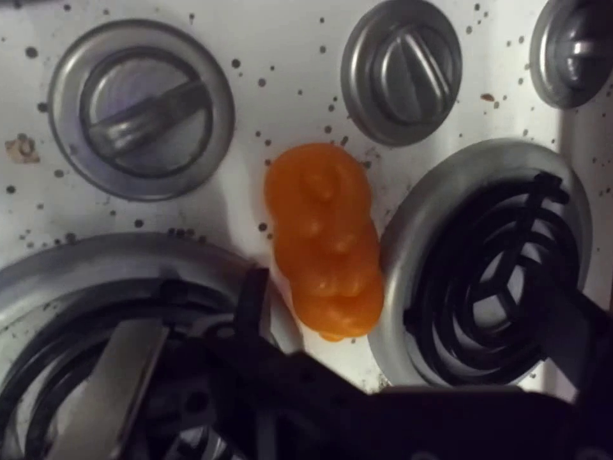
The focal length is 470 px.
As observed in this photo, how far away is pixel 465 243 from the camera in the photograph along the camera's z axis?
0.695ft

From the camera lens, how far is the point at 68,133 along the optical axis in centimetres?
13.9

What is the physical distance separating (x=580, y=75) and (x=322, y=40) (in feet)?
0.44

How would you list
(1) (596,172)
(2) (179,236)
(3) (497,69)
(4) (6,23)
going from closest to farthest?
(4) (6,23), (2) (179,236), (3) (497,69), (1) (596,172)

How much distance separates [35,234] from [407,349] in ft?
0.52

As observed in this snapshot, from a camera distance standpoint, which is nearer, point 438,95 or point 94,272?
point 94,272

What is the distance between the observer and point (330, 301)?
7.16 inches

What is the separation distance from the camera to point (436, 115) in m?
0.19

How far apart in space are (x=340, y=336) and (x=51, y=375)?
104 millimetres

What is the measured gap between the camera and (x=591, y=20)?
0.692 ft

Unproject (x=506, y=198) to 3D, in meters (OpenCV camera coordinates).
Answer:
(0.092, -0.015, 0.214)

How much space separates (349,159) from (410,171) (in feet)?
0.13

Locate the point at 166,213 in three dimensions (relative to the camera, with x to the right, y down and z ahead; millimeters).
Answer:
(-48, -6, 161)

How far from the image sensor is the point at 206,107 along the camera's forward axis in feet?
0.50

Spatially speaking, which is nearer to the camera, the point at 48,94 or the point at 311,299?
the point at 48,94

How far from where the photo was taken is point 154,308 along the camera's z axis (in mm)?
156

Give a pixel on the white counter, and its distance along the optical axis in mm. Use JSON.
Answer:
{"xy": [288, 58], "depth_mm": 164}

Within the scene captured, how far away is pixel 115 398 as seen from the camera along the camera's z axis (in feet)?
0.28
